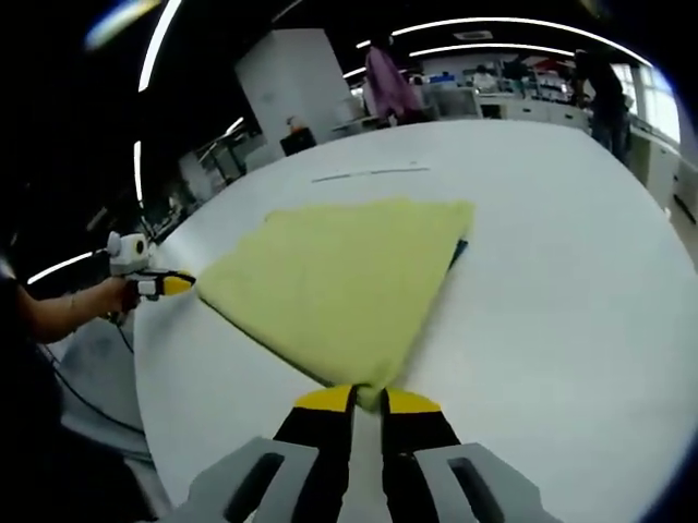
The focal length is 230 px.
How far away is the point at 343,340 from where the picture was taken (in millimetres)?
152

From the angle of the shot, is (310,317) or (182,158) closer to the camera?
(310,317)

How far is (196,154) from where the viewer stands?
360.5 cm

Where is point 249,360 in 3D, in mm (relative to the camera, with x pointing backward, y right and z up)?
(-171, -96, -68)

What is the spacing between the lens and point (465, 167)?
0.305 meters

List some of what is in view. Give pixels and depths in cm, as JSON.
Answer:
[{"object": "garment", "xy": [338, 283], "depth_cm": 19.6}, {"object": "dark strip", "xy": [458, 252], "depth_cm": 17.9}]

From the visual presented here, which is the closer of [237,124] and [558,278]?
[558,278]

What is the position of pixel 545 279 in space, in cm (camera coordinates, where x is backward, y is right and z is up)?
(-12.8, 13.1, 0.1)

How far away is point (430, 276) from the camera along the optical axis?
0.165 metres

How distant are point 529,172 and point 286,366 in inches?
14.72

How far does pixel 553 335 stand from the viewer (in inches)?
3.94

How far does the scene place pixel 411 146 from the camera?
0.484 m

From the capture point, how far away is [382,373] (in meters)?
0.122

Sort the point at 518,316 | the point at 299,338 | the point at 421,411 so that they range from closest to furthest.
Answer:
1. the point at 421,411
2. the point at 518,316
3. the point at 299,338

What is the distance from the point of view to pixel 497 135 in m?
0.407

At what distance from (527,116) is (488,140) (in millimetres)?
1758

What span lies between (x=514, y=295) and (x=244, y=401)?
20.7cm

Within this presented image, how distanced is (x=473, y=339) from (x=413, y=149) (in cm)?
47.0
